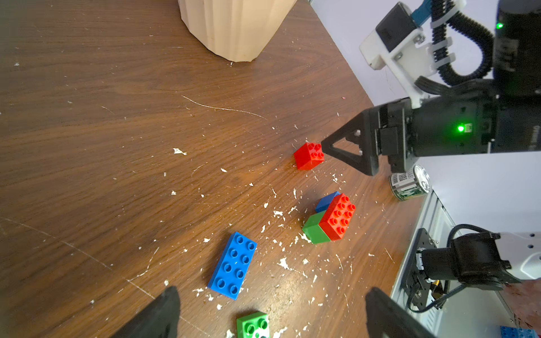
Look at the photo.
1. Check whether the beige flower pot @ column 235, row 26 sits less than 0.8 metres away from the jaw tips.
yes
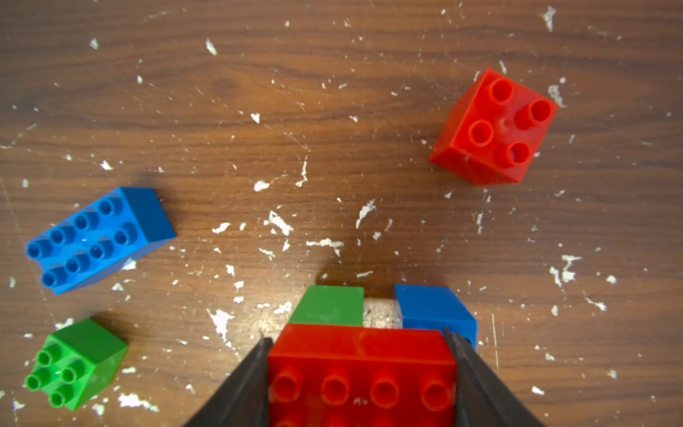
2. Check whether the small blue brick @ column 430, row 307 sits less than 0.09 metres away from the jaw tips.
yes
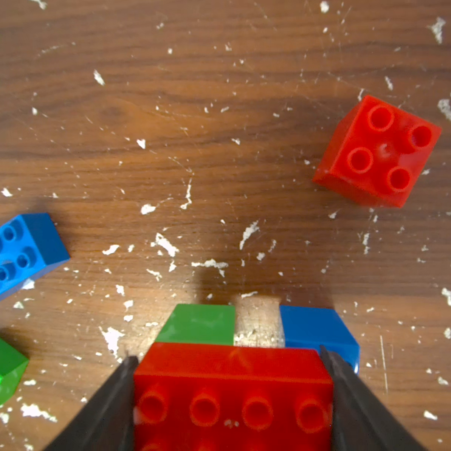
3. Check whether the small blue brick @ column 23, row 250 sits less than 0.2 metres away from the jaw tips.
yes
